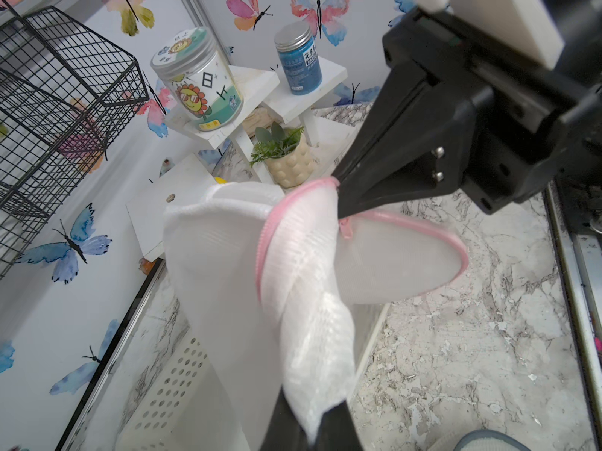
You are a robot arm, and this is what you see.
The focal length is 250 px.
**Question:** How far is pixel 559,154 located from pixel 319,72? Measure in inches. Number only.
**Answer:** 17.1

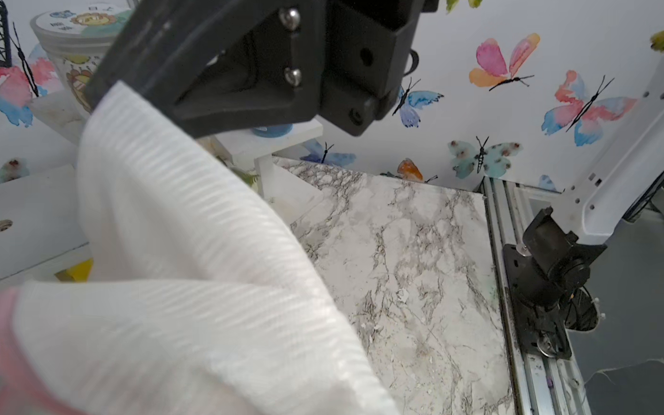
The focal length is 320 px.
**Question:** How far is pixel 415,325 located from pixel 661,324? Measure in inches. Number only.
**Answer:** 16.1

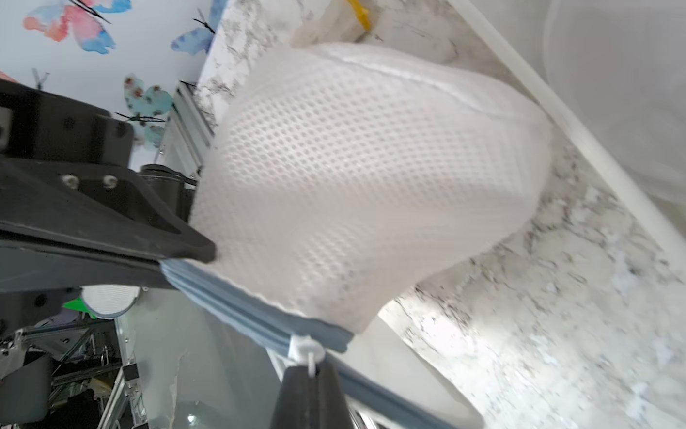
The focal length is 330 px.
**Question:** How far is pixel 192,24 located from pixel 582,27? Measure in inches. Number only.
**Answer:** 22.6

